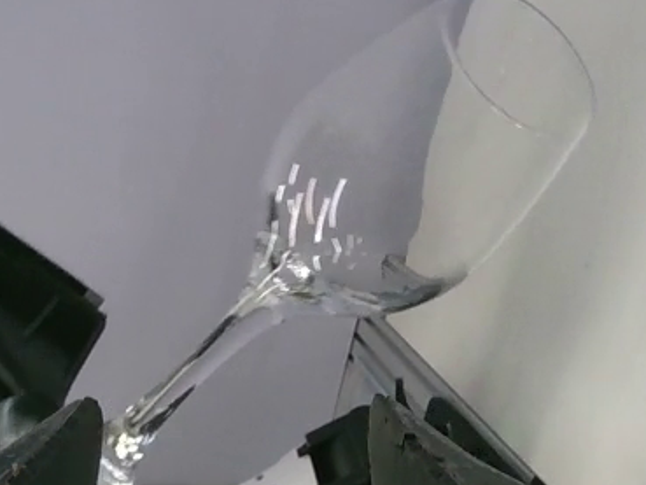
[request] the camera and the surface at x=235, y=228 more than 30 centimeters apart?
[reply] yes
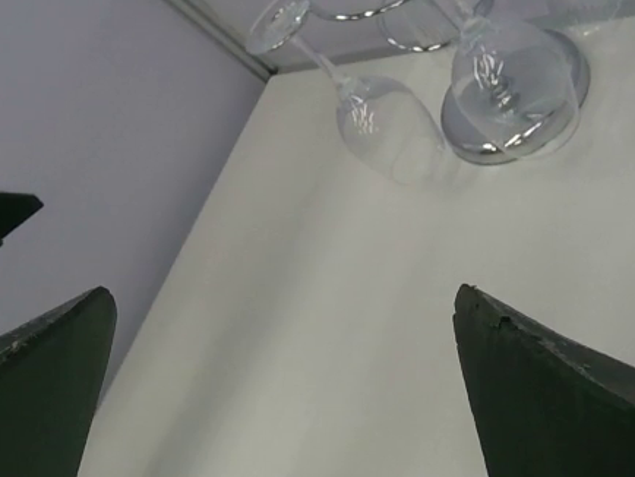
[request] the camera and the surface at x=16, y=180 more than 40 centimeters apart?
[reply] yes
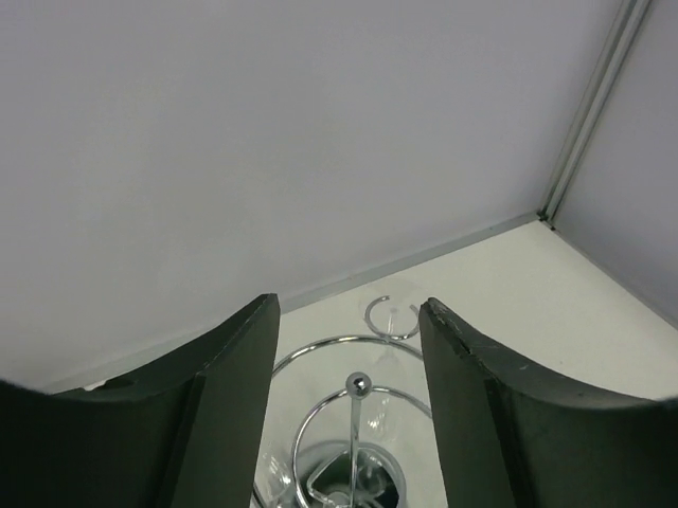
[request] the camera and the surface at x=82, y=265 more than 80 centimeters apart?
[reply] no
